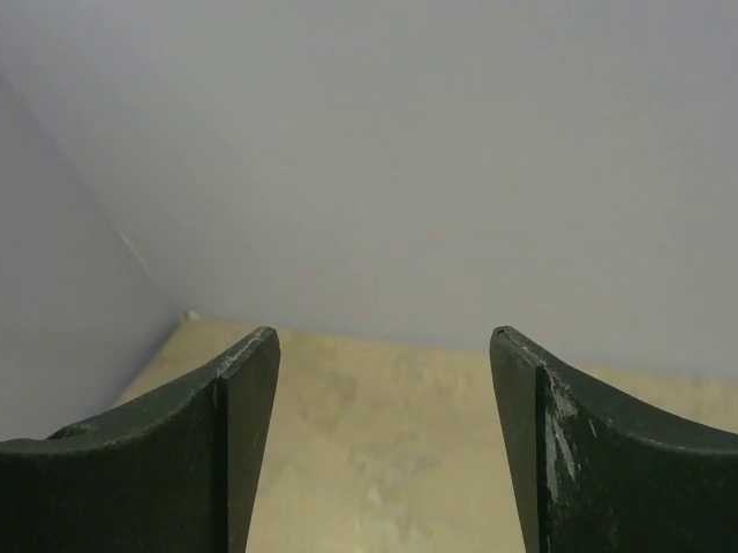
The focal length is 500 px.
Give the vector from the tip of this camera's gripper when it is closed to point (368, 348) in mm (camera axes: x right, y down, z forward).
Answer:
(-4, 87, 652)

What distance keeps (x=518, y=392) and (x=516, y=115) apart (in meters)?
0.417

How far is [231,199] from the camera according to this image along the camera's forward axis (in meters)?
0.738

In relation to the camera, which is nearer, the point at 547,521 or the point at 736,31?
the point at 547,521

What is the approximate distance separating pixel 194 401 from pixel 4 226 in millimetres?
849

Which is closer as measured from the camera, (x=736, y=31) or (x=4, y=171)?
(x=736, y=31)

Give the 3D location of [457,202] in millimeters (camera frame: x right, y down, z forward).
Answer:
(101, -85, 571)

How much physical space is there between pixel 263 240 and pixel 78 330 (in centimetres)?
38.4

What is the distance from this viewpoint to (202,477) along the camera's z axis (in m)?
0.089

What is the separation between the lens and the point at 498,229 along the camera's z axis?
57.3cm

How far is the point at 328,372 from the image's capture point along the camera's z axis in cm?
78.9

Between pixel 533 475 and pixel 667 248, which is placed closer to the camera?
pixel 533 475

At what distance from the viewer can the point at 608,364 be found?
2.103ft

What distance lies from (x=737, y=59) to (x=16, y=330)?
96.2cm

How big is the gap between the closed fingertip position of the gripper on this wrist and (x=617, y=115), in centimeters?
40.1

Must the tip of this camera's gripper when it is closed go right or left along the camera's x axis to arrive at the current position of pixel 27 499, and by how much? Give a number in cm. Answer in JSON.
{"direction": "left", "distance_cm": 3.9}

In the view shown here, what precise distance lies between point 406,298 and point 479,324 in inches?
4.27

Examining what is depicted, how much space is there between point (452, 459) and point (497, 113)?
1.340ft

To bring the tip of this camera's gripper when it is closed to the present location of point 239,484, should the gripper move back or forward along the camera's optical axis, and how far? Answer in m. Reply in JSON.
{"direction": "back", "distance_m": 0.039}

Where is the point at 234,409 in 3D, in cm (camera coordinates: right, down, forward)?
(-2.8, 2.8, 10.6)

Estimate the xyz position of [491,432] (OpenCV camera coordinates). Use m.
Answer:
(0.156, 0.198, 0.624)

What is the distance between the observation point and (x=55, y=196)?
82.9 cm

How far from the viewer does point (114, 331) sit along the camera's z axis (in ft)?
3.062

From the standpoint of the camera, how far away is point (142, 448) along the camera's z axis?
7.1cm

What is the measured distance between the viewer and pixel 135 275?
3.156ft

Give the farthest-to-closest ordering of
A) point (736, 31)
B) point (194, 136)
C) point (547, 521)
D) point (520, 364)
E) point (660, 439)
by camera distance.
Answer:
point (194, 136) → point (736, 31) → point (520, 364) → point (547, 521) → point (660, 439)

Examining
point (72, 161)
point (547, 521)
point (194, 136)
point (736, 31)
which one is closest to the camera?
point (547, 521)
